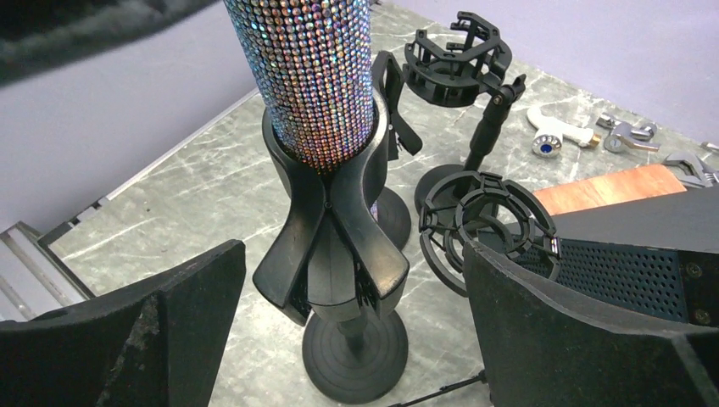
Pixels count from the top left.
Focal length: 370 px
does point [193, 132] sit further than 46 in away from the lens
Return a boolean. False
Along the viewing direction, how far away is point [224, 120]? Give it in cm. 55.2 cm from the camera.
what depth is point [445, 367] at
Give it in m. Around 0.381 m.
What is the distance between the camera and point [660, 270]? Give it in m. Roughly 0.205 m from the viewpoint.
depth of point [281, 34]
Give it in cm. Approximately 9.0 cm.
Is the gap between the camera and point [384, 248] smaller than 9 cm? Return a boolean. False
